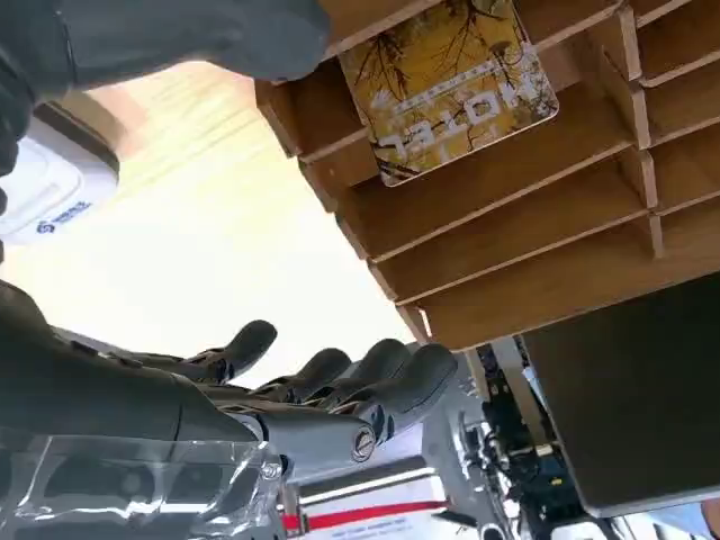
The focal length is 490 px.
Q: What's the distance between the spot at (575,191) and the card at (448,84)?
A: 7.9 centimeters.
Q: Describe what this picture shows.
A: A dark robotic hand is near a wooden rack with many slots, one holding a yellow hotel card, with a white device and some machinery nearby.
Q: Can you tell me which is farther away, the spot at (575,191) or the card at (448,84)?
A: The spot at (575,191).
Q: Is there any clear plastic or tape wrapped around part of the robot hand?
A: Yes, there is.
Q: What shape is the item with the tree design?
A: It is a rectangle with rounded corners.
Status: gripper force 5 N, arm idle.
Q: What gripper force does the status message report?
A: 5 N
